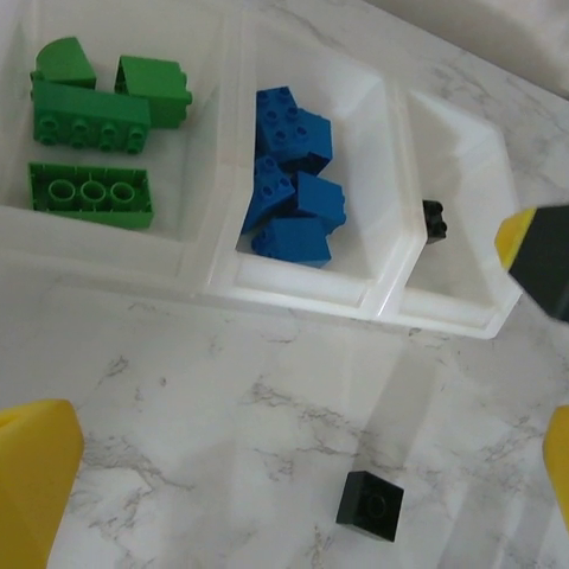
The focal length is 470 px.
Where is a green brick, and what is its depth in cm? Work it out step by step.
Location: (78, 117)
Endpoints: (84, 147), (94, 91)
Apparent size = √((94 - 84)² + (147 - 91)²) = 57 px
Actual size ≈ 3.4 cm
Depth = focal length · actual size / apparent size = 470 · 3.4 / 57 = 28.0 cm
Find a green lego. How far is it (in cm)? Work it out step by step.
Location: (152, 80)
Endpoints: (115, 88), (192, 97)
Apparent size = √((192 - 115)² + (97 - 88)²) = 78 px
Actual size ≈ 5.1 cm
Depth = focal length · actual size / apparent size = 470 · 5.1 / 78 = 30.7 cm
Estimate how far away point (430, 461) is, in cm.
33.6
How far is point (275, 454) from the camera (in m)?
0.283
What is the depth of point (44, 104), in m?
0.256
